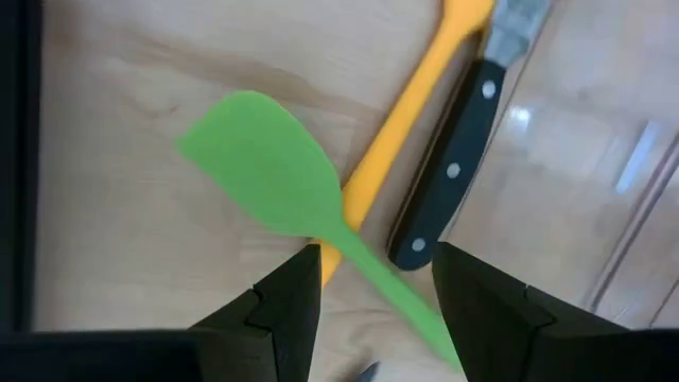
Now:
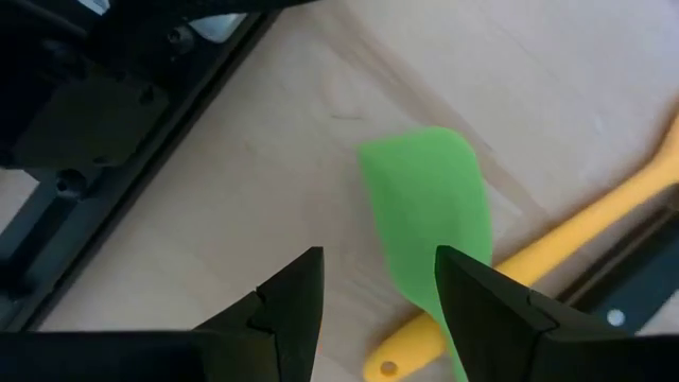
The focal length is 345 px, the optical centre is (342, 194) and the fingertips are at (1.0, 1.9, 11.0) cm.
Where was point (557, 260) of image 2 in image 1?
[399, 144]
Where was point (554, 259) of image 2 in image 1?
[396, 144]
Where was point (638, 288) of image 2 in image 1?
[464, 138]
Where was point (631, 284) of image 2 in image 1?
[457, 136]
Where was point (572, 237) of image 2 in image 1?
[403, 119]
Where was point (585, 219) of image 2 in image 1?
[407, 99]
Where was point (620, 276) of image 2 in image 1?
[448, 134]
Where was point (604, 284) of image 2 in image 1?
[438, 146]
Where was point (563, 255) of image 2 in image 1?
[402, 137]
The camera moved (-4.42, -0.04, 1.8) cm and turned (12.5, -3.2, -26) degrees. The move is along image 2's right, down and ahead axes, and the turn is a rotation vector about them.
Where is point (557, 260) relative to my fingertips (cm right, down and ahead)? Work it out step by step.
Same point in image 1: (399, 144)
Lens distortion: small
With the camera's turn undone = (399, 144) rotated by (-12.5, 3.2, 26) degrees = (418, 252)
Disparity in x = 418 - 557 = -139 px
Pixels from centre = 418 - 342 = 76 px
Depth = (focal length × move right - pixels from centre × move ahead) / disparity = (345 × (-4.42) - 76 × 1.8) / (-139) = (-1524.9 - 136.8) / (-139) = -1661.7 / (-139) = 12.0 cm
Right of the camera = (x - centre x) × depth / focal length = (557 - 342) × 12.0 / 345 = 7.5 cm
Down from the camera = (y - centre y) × depth / focal length = (260 - 194) × 12.0 / 345 = 2.3 cm
From the fingertips = (right, down, depth) - fingertips = (7.5, 2.3, 12.0) - (1.0, 1.9, 11.0) = (6.5, 0.4, 1.0) cm
Would the fingertips close on that exact spot? no
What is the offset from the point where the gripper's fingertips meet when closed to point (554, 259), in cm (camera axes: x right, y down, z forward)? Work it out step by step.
Same point in image 1: (396, 144)
Lens distortion: small
With the camera's turn undone = (396, 144) rotated by (-12.5, 3.2, 26) degrees = (415, 250)
Disparity in x = 415 - 554 = -139 px
Pixels from centre = 415 - 342 = 73 px
Depth = (focal length × move right - pixels from centre × move ahead) / disparity = (345 × (-4.42) - 73 × 1.8) / (-139) = (-1524.9 - 131.4) / (-139) = -1656.3 / (-139) = 11.9 cm
Right of the camera = (x - centre x) × depth / focal length = (554 - 342) × 11.9 / 345 = 7.3 cm
Down from the camera = (y - centre y) × depth / focal length = (259 - 194) × 11.9 / 345 = 2.2 cm
From the fingertips = (right, down, depth) - fingertips = (7.3, 2.2, 11.9) - (1.0, 1.9, 11.0) = (6.3, 0.3, 0.9) cm
Would the fingertips close on that exact spot? no
